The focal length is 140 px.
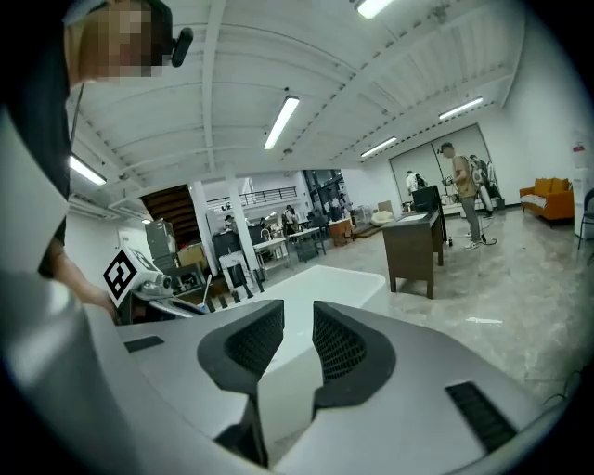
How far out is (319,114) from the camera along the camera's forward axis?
7.093 ft

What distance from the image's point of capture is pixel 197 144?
6.556 ft

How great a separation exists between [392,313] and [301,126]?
3.35m

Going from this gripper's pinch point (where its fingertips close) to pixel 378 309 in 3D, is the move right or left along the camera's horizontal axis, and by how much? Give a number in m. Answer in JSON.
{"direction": "right", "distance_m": 0.449}

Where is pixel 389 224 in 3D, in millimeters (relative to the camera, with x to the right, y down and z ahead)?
(931, -81, 1287)

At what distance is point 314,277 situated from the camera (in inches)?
44.56

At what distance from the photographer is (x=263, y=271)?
10.326 ft

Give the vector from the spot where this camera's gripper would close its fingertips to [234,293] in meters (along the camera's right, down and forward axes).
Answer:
(-0.473, 0.406, 0.856)

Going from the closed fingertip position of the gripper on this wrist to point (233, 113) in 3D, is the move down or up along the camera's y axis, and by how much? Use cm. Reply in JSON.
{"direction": "up", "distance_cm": 191.0}

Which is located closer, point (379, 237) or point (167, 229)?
point (167, 229)

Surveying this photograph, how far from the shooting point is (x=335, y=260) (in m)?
3.21

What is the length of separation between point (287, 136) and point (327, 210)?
3160mm

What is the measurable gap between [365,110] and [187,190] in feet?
15.19

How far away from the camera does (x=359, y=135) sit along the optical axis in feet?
10.64

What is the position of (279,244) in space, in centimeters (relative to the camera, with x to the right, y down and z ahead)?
(-44.4, 28.3, 342.5)

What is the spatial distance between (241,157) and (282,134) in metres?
1.13

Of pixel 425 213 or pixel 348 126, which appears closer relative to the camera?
pixel 425 213

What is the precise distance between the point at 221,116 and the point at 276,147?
1.57 m

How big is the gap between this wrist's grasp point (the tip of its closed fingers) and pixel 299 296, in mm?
899

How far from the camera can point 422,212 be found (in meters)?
1.40

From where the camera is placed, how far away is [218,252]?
3.10 metres

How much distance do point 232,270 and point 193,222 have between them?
2382mm

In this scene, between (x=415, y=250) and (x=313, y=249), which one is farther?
(x=313, y=249)

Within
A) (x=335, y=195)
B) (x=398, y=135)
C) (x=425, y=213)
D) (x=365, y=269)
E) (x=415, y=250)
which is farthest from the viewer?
(x=335, y=195)

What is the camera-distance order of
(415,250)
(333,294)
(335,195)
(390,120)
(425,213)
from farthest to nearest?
(335,195) > (390,120) > (425,213) > (415,250) > (333,294)

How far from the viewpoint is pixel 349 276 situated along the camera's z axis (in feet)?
3.14

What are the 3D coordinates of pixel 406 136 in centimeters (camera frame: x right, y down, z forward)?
(346.9, -308.9, 332.1)
